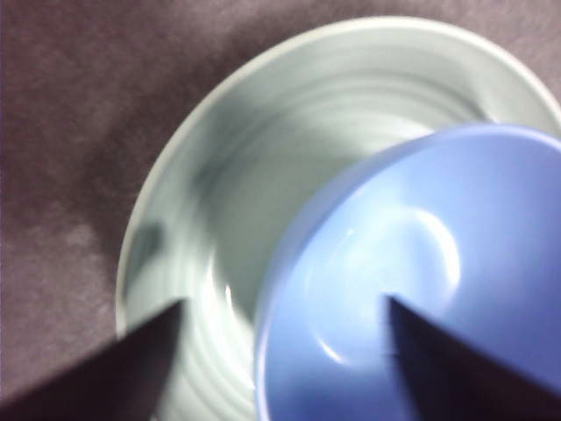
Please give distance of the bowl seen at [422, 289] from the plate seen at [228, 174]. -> 10.2 cm
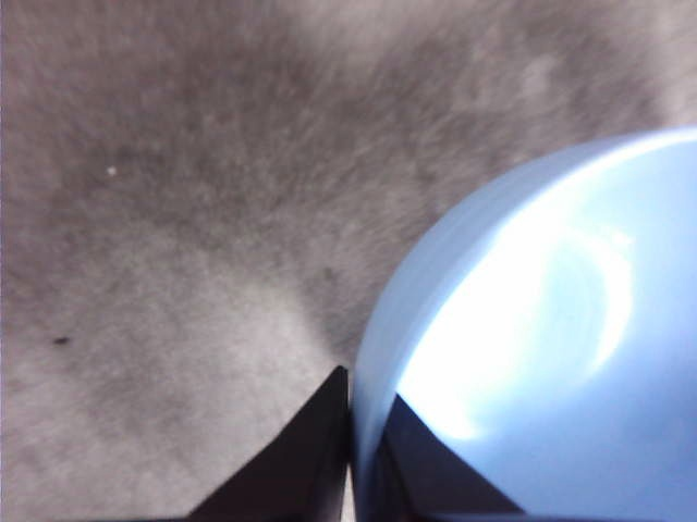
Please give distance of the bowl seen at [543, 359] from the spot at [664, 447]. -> 4.3 cm
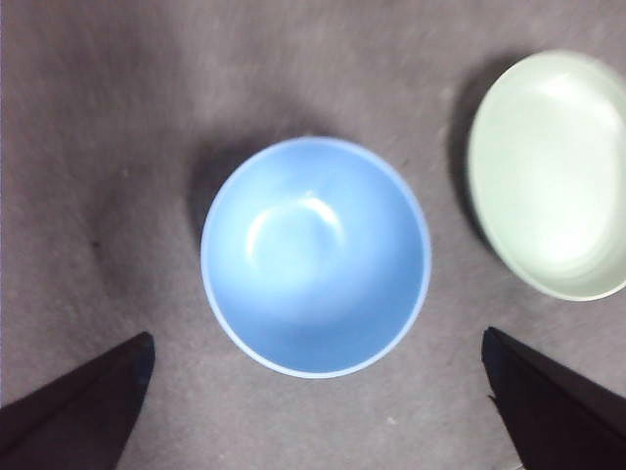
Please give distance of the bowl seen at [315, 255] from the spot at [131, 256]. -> 11.7 cm
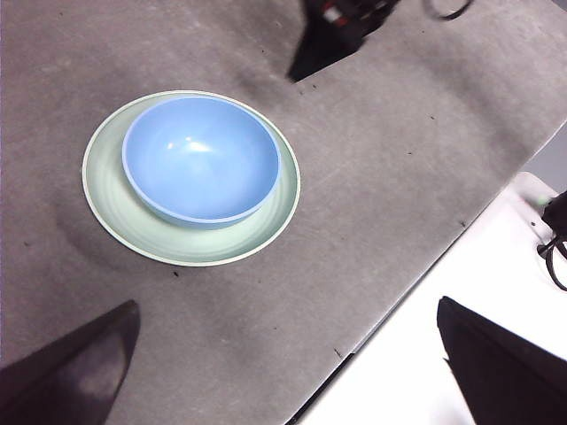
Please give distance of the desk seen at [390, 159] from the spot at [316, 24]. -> 19.0 cm
